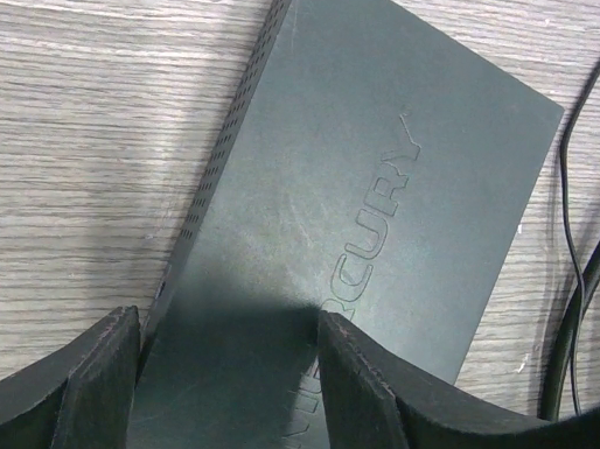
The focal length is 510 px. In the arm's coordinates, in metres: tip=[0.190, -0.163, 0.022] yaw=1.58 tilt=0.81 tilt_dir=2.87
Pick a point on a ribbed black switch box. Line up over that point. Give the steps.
Ribbed black switch box: pixel (379, 152)
Spot straight below the gripper: (228, 326)
Error right in the image: about 0.043 m
Error up in the image: about 0.051 m
Image right, in the arm's axes = (cos(yaw), sin(yaw)) = (cos(1.58), sin(1.58)) = (-0.009, 1.000)
Image up, in the arm's axes = (-sin(yaw), cos(yaw)) = (-1.000, -0.009)
Move = error right * image right + error up * image up = 0.043 * (-0.009, 1.000) + 0.051 * (-1.000, -0.009) = (-0.051, 0.043) m
New position = tip + move = (0.190, -0.163) + (-0.051, 0.043) = (0.139, -0.120) m
Length of the move = sqrt((-0.051)^2 + 0.043^2) = 0.067 m
Lined up before moving (within 0.02 m)? 0.067 >= 0.02, so no
